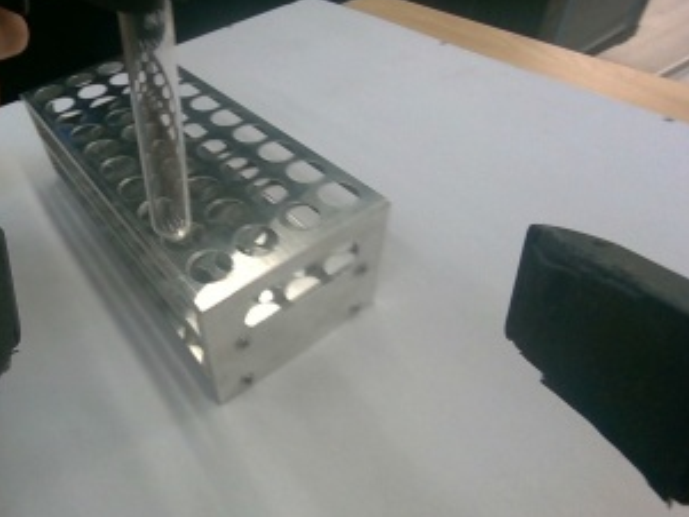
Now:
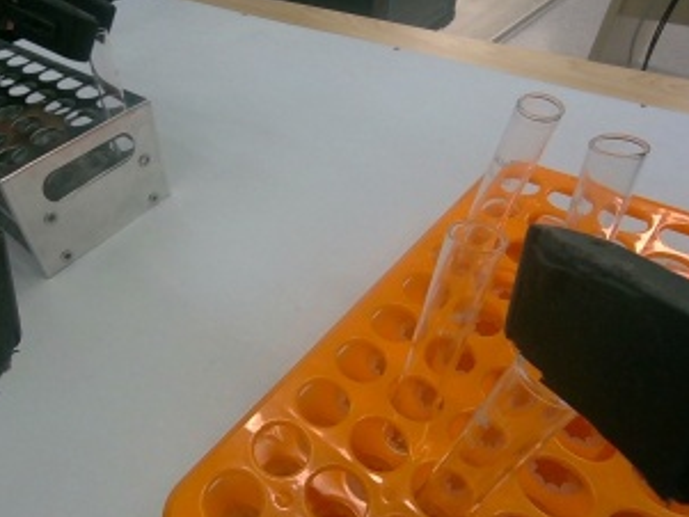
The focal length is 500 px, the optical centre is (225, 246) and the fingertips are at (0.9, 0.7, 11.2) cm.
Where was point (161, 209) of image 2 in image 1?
[361, 322]
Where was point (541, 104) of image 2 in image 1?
out of view
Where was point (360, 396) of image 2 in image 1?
out of view
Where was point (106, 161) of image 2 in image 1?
[318, 270]
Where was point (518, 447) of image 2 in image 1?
out of view
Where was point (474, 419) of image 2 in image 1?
out of view
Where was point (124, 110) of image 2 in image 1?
[359, 213]
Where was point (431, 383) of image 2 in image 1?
out of view
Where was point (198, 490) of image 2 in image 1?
out of view
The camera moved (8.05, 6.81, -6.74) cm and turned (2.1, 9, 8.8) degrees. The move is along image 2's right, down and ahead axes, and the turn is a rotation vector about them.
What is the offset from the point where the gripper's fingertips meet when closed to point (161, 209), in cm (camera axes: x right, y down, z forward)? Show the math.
Same point in image 1: (361, 322)
Lens distortion: small
With the camera's turn undone = (361, 322) rotated by (-2.1, -9, -8.8) degrees = (291, 323)
Shift in x = 291 - 161 = 130 px
Pixels from centre = 291 - 225 = 66 px
Depth = (focal length * move right - pixels from centre * move ahead) / shift = (500 * 8.05 - 66 * (-6.74)) / 130 = (4025 - (-444.84)) / 130 = 4469.84 / 130 = 34.4 cm
Right of the camera = (x - centre x) * depth / focal length = (161 - 225) * 34.4 / 500 = -4.4 cm
Down from the camera = (y - centre y) * depth / focal length = (209 - 246) * 34.4 / 500 = -2.5 cm
Offset = (right, down, depth) - fingertips = (-4.4, -2.5, 34.4) - (0.9, 0.7, 11.2) = (-5.3, -3.2, 23.2) cm
Between the fingers? no
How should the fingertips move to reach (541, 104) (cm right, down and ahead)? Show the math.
Same point in image 1: out of view, so can't triangulate
Estimated depth ≈ 17.2 cm
Right of the camera ≈ 11.0 cm
Down from the camera ≈ -5.0 cm
Offset = (right, down, depth) - fingertips = (11.0, -5.0, 17.2) - (0.9, 0.7, 11.2) = (10.1, -5.7, 6.0) cm
Between the fingers? no
